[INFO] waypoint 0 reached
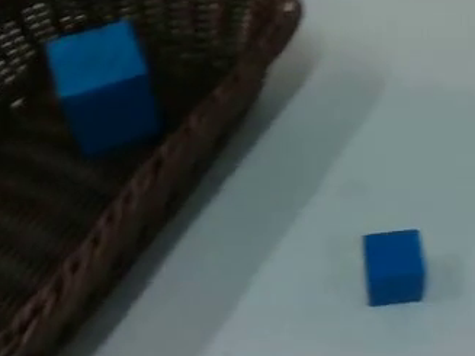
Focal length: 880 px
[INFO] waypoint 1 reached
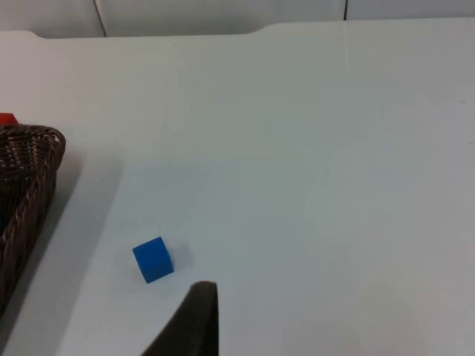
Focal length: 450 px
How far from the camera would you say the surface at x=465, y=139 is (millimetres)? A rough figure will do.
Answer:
532 millimetres
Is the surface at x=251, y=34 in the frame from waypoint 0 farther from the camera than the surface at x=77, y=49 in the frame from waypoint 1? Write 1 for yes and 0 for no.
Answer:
0
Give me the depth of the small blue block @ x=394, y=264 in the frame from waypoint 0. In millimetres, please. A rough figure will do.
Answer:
434 millimetres
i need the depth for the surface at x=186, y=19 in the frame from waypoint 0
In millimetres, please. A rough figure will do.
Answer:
583 millimetres
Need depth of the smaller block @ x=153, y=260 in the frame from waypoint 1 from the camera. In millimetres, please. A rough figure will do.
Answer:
425 millimetres
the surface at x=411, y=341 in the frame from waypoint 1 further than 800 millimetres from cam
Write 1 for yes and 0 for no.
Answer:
0
